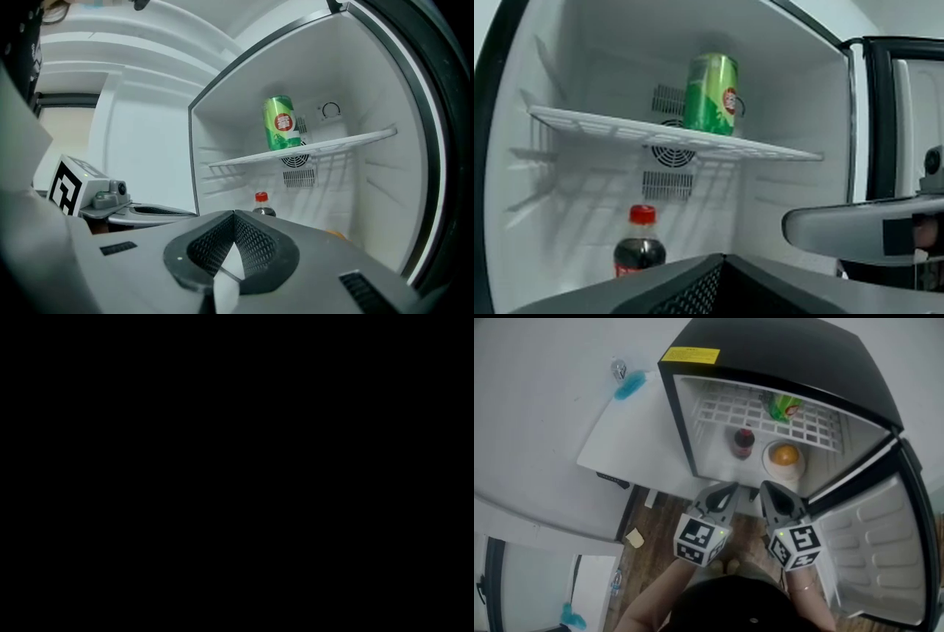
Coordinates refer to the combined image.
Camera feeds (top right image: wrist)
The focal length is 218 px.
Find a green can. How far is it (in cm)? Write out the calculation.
Position in the image: (712, 93)
Edge pixels: (686, 90), (735, 95)
Size in the image = sqrt((735 - 686)^2 + (95 - 90)^2) = 49 px
Real size ≈ 5.9 cm
Depth = focal length * real size / size in the image = 218 * 5.9 / 49 = 26.2 cm
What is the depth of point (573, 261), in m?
0.27
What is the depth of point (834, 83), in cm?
30.4
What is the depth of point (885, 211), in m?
0.10
